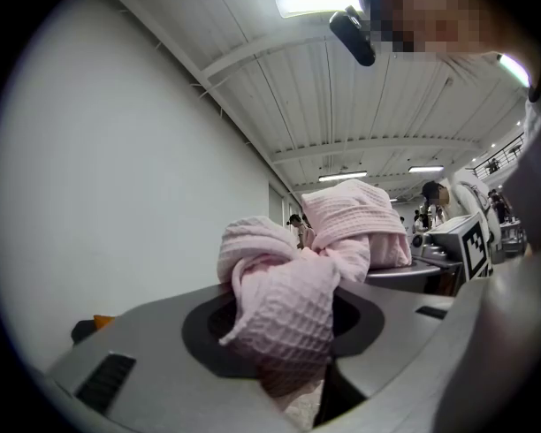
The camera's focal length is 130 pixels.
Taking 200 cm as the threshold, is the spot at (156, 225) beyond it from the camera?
Nope
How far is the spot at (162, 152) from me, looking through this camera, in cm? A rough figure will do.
About 90 cm
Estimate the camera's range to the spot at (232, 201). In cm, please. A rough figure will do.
About 175 cm
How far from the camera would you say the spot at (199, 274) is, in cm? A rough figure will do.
About 115 cm
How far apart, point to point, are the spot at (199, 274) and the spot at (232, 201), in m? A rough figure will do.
About 0.98 m
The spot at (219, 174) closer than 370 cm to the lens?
Yep
